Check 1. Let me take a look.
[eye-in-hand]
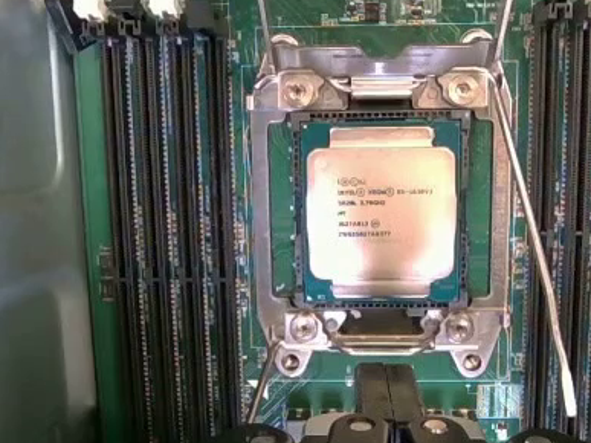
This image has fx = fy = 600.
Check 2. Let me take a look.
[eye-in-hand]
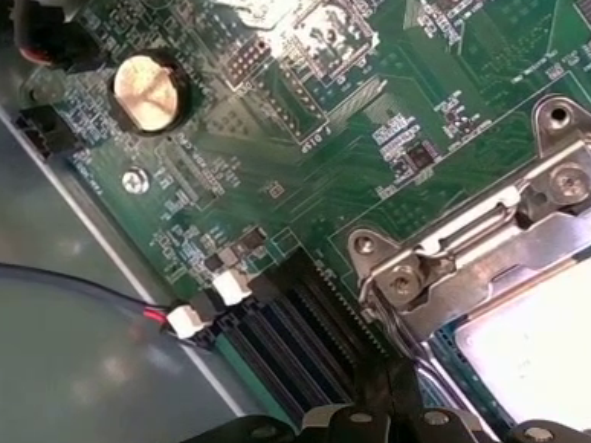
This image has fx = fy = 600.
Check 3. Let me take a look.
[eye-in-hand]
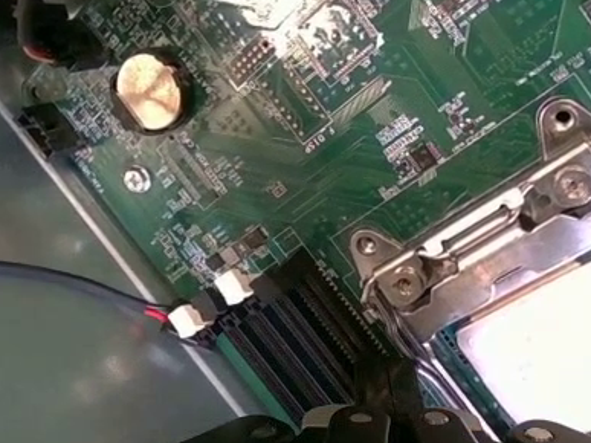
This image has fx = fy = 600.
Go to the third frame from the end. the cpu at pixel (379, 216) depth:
7 in
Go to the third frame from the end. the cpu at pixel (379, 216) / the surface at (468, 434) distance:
3 in
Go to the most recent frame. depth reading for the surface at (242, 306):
6 in
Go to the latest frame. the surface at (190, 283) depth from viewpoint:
7 in
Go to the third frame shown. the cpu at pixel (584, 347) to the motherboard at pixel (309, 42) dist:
4 in
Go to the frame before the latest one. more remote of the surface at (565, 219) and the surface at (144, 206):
The surface at (144, 206)
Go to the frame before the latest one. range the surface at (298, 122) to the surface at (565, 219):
3 in
